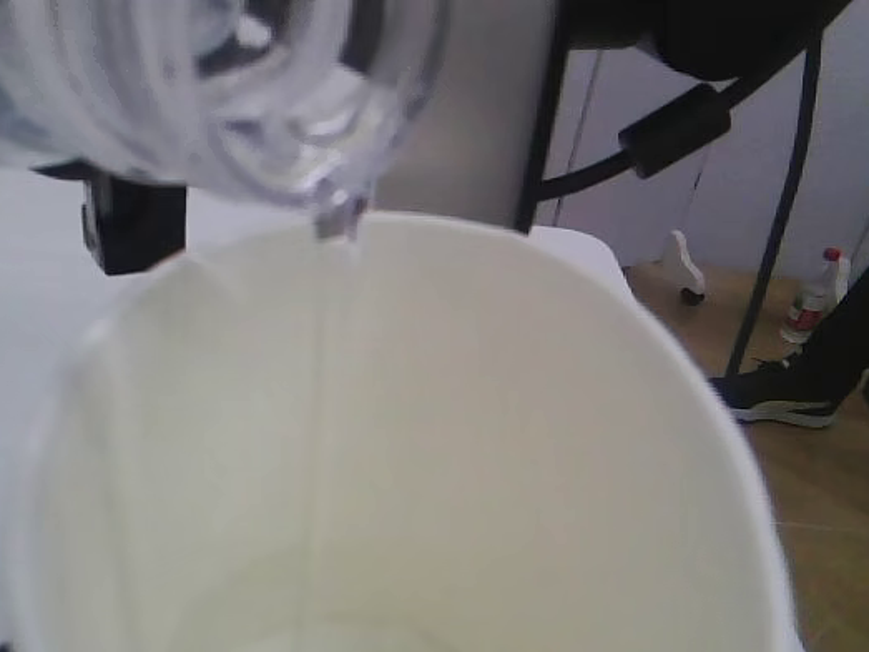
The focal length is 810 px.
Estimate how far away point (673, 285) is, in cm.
228.0
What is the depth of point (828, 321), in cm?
180.6
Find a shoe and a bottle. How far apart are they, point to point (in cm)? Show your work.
Shoe: at (778, 391), depth: about 185.7 cm
Bottle: at (818, 298), depth: about 218.4 cm
Offset across the image: about 36.6 cm
Depth offset = 218.4 - 185.7 = 32.7 cm
Distance = sqrt(offset across the image^2 + depth offset^2) = sqrt(36.6^2 + 32.7^2) = 49.1 cm
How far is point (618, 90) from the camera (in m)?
1.838
